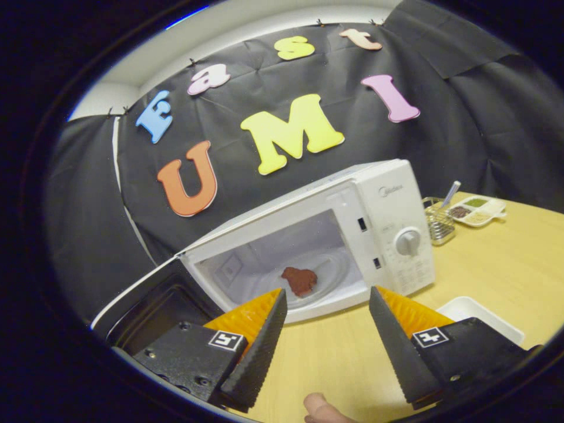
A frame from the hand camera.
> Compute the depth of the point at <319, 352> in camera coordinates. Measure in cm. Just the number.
21.9
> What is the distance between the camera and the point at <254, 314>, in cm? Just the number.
10.6
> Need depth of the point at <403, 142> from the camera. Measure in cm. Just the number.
58.0
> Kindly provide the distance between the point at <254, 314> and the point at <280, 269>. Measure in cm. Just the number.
43.8
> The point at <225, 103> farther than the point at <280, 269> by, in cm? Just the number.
16.5
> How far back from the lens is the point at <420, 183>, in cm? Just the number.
59.6
